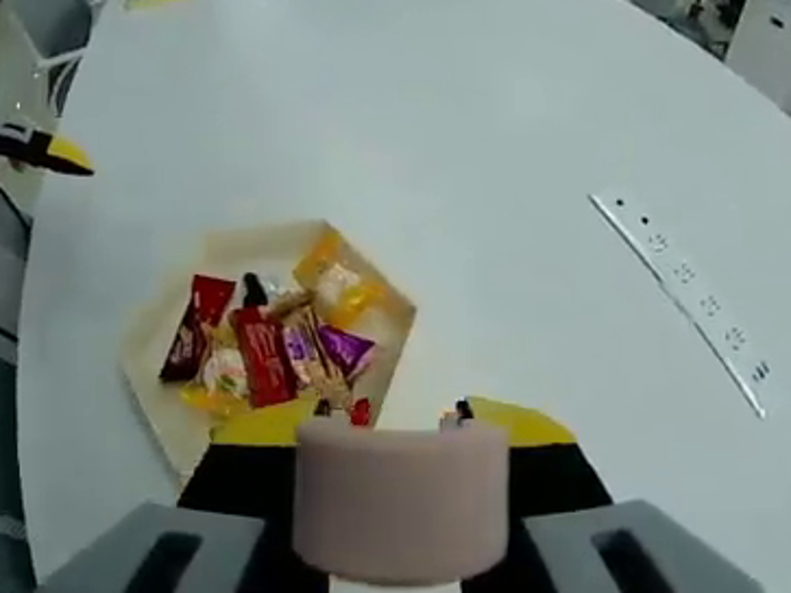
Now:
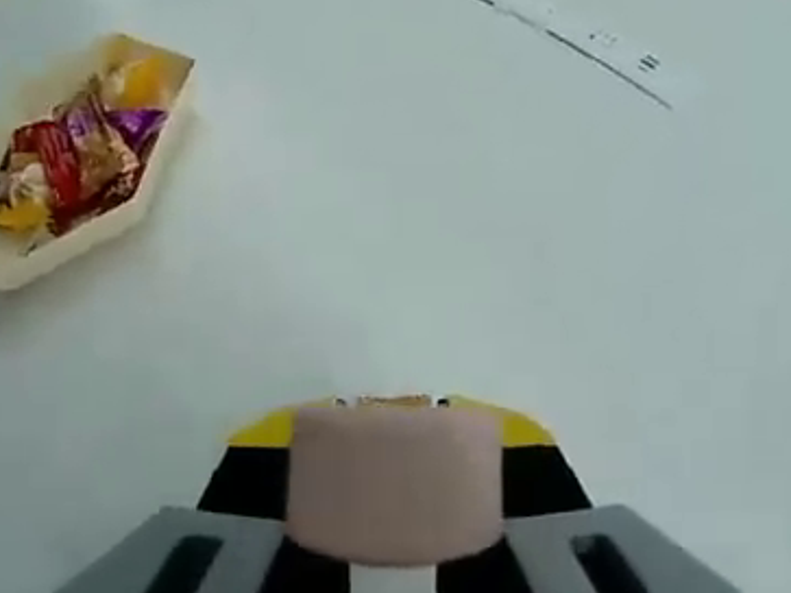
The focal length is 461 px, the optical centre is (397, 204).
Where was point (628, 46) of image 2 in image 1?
[750, 351]
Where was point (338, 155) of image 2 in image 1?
hidden
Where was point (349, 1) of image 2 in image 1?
[543, 244]
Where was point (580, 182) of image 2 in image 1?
[679, 488]
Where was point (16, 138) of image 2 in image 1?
[200, 293]
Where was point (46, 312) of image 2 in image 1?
hidden
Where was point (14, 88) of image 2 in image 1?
[182, 195]
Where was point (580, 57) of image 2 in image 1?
[713, 361]
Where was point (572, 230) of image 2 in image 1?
hidden
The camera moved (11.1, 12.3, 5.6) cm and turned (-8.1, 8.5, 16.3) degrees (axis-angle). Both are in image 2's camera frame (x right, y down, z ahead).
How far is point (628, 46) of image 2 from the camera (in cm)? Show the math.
Match in image 1: (750, 351)
Lens distortion: too large to triangulate
Estimated depth: about 32.2 cm
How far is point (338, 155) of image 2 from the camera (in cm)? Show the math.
Match in image 1: hidden, so can't triangulate
Estimated depth: about 25.9 cm
